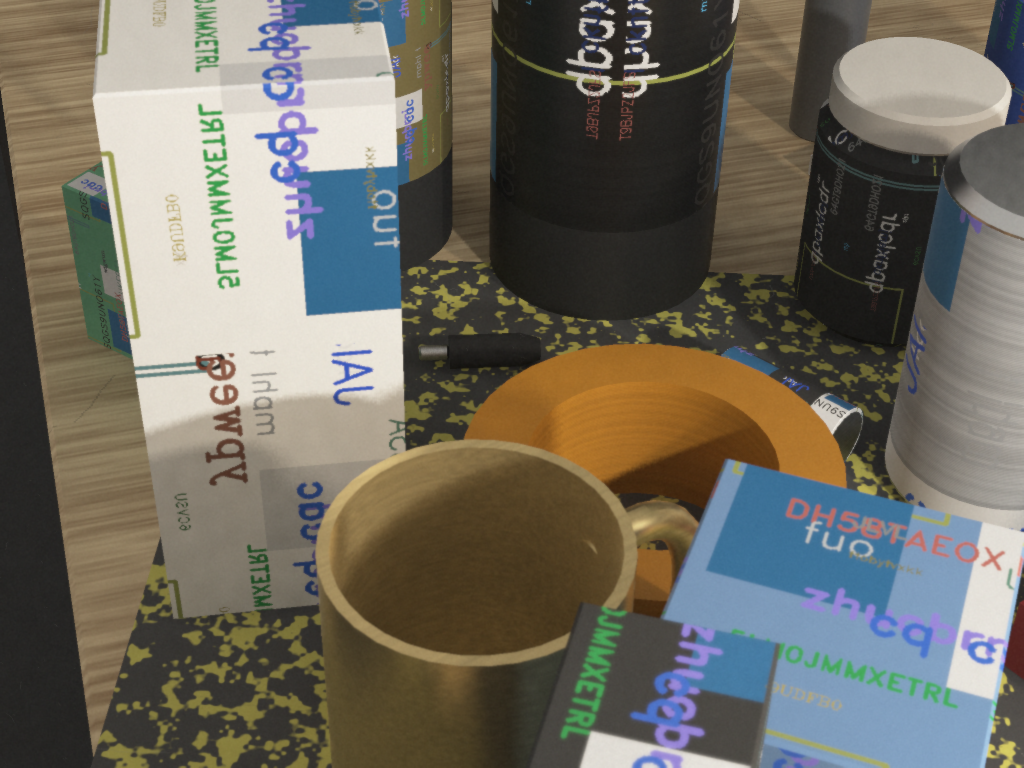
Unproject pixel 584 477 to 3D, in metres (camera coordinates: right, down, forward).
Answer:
(0.017, 0.022, 0.410)

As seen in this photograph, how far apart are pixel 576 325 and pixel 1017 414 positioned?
0.598ft

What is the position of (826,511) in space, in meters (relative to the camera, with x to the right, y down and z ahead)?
(0.067, 0.027, 0.367)

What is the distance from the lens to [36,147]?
73.8 cm

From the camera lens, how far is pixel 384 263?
0.453 meters

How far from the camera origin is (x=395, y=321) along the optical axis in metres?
0.466

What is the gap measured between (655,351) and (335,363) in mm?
127

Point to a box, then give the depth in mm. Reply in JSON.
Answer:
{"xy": [254, 274], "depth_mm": 449}

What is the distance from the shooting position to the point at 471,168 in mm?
730

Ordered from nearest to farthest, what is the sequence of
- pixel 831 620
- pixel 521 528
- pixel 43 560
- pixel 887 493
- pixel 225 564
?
pixel 831 620, pixel 521 528, pixel 225 564, pixel 887 493, pixel 43 560

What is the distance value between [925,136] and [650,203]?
0.100 metres

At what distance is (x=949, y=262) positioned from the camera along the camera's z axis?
0.510 m

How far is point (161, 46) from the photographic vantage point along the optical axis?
1.408 ft

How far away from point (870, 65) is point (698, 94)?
0.204 ft

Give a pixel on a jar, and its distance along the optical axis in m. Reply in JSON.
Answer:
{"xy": [886, 177], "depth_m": 0.588}

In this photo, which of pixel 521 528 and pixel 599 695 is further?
pixel 521 528

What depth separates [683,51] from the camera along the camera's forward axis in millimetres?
582

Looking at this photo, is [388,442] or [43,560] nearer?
[388,442]

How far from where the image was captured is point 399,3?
59.9cm
